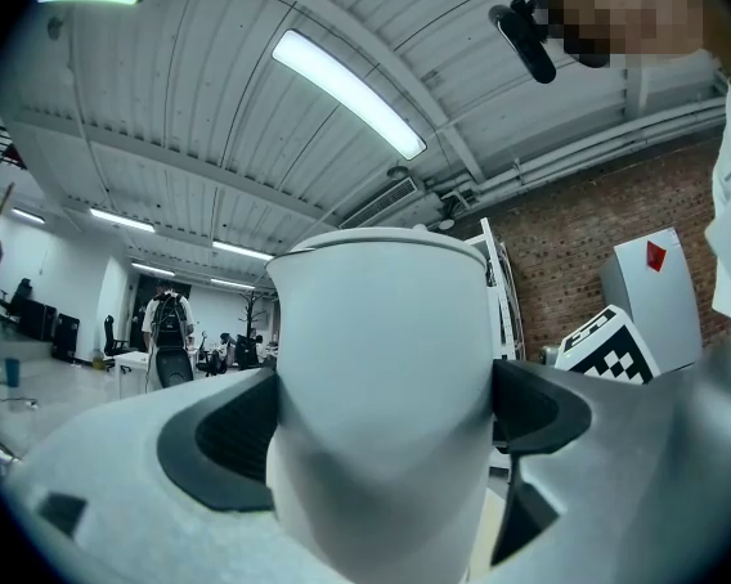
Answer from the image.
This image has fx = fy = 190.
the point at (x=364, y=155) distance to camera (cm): 169.7
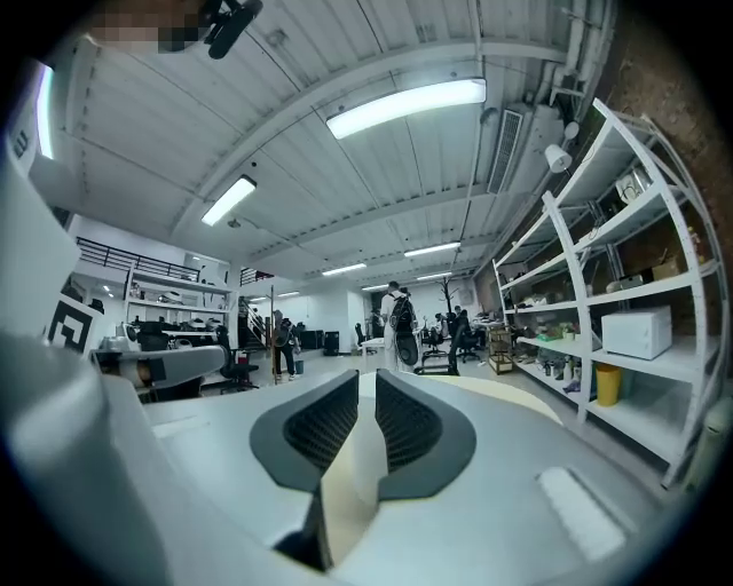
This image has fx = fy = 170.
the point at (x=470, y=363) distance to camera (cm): 325.5
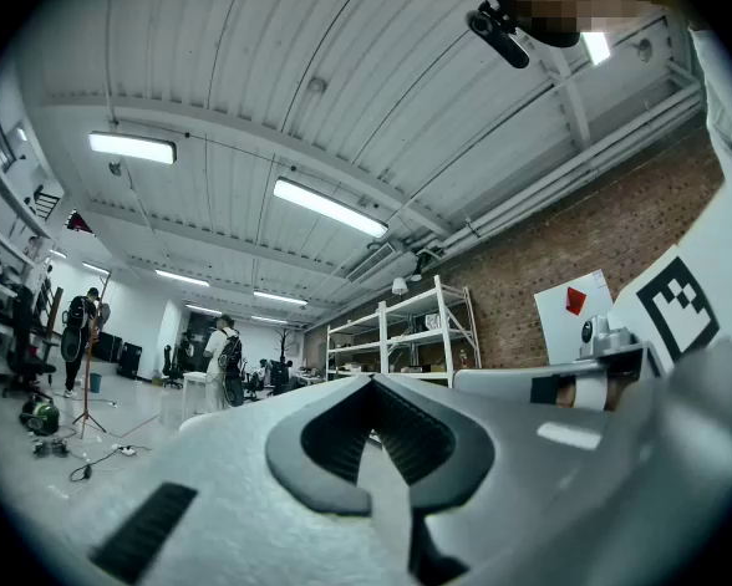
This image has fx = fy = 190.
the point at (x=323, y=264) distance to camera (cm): 335.0
